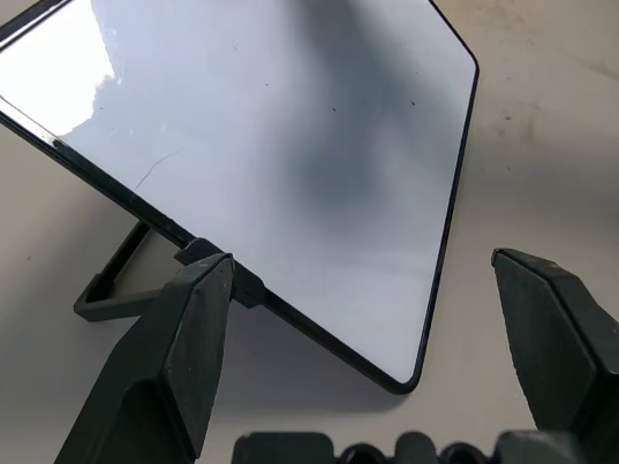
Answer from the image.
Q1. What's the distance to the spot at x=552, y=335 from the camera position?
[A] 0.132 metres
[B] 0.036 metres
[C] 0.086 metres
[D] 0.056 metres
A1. C

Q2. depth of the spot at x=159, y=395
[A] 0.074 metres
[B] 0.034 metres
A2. A

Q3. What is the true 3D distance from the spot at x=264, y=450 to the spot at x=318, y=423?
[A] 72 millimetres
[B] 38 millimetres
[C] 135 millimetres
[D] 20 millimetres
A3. C

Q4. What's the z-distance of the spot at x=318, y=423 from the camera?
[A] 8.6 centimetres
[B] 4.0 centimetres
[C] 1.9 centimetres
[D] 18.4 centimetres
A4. D

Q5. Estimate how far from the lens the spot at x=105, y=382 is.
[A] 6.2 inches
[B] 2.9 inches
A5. B

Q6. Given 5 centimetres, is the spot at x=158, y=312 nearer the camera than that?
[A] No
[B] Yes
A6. A

